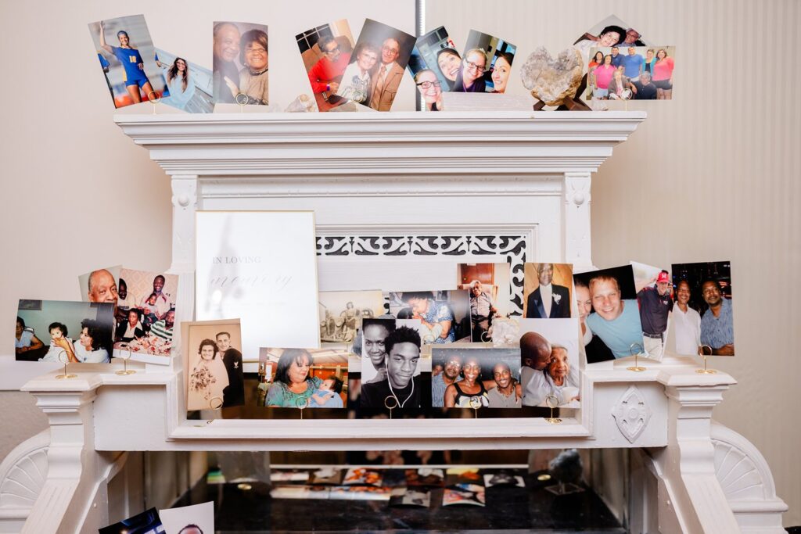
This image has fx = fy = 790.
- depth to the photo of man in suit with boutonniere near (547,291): 128 centimeters
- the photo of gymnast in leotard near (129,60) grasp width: 8 centimeters
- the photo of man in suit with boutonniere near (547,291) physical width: 9 centimeters
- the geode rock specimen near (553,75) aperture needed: 10 centimeters
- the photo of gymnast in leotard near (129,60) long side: 15 centimeters
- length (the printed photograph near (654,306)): 16 centimeters
